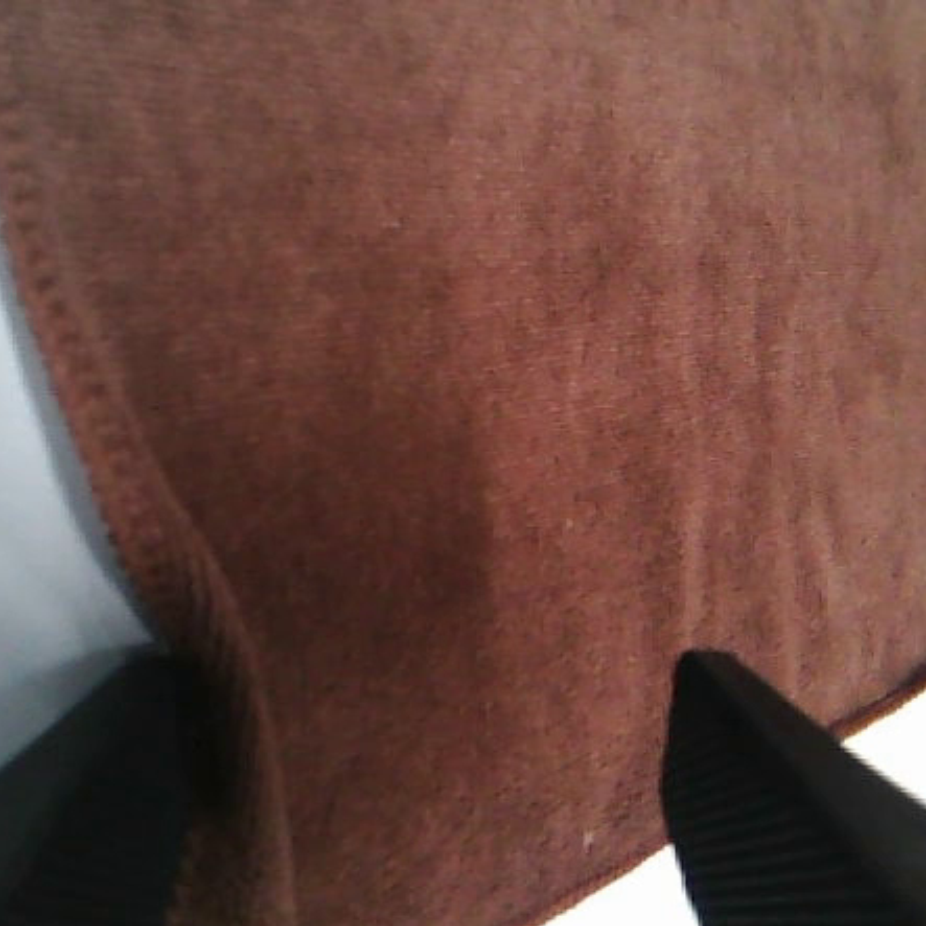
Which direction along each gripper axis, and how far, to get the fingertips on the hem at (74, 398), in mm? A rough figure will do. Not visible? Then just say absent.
Left 39 millimetres, up 38 millimetres and forward 9 millimetres

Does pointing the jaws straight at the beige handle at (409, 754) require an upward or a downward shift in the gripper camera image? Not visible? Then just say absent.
absent

